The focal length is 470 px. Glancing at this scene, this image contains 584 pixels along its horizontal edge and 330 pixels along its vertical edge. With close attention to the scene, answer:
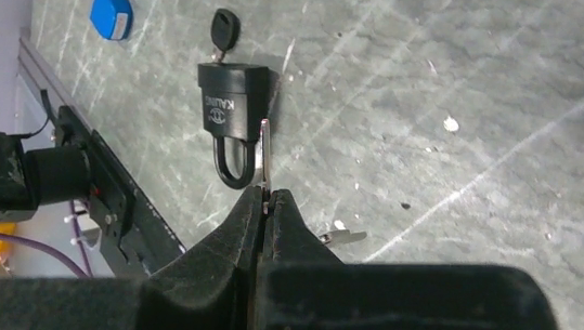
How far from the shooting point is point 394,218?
258 millimetres

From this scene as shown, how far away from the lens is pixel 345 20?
0.263 meters

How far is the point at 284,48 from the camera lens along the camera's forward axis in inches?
11.81

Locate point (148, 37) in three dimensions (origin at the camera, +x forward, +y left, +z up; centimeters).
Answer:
(42.3, 13.1, 11.7)

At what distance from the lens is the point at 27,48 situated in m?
0.674

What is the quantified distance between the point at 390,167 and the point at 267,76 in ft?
0.339

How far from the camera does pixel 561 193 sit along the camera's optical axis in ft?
0.644

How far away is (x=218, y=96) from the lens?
312 mm

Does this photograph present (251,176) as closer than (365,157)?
No

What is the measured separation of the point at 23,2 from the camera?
2.168 feet

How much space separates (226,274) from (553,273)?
0.177m

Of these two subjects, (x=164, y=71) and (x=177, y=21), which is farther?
(x=164, y=71)

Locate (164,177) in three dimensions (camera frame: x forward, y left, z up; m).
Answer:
(0.436, 0.118, -0.012)

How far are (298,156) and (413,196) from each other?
0.085m

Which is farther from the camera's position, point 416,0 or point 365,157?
point 365,157

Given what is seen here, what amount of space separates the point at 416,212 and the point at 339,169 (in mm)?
55

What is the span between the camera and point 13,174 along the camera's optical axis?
1.517 feet

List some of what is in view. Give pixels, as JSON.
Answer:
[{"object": "thin silver key", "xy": [263, 154]}]
